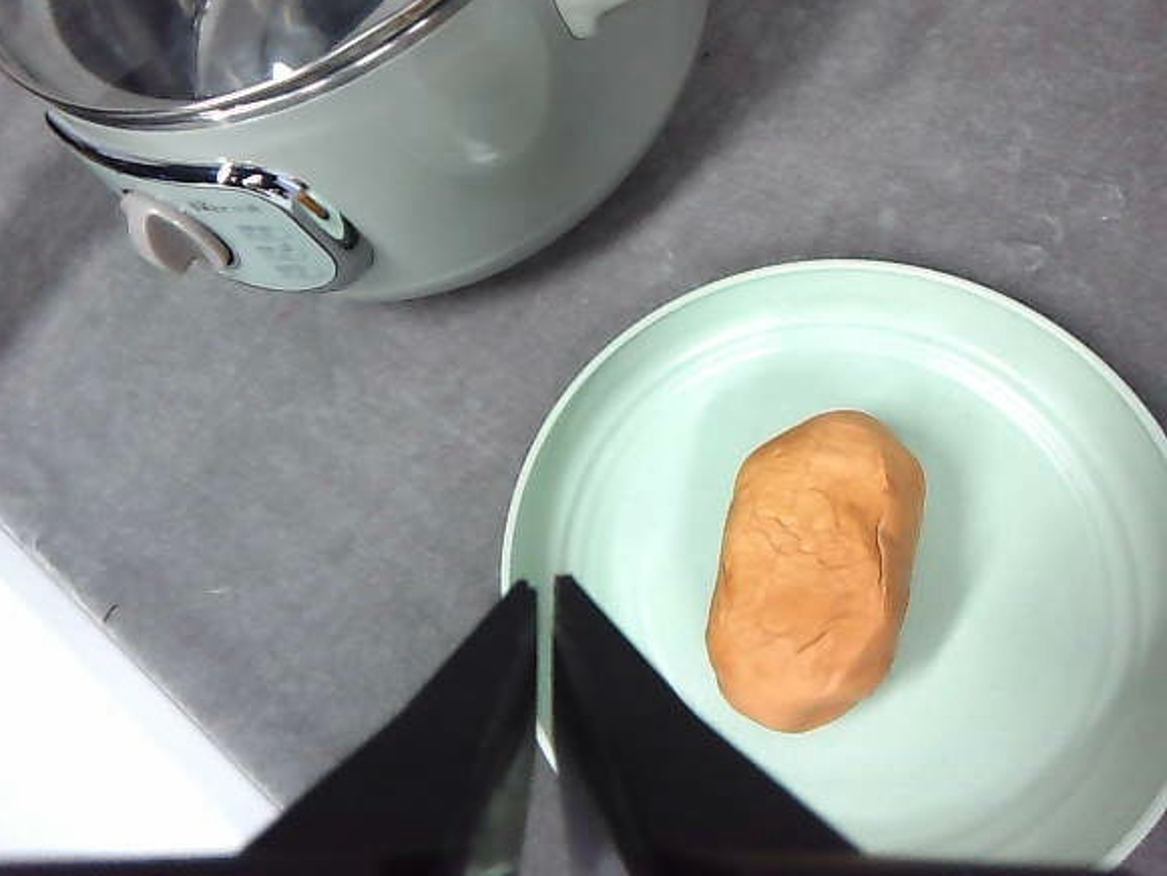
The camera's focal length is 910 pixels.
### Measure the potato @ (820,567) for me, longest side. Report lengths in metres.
roughly 0.090 meters

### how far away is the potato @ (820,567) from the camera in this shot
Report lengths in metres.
roughly 0.234 meters

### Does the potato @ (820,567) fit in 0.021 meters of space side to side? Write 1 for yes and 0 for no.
0

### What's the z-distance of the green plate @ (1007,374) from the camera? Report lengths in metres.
roughly 0.285 meters

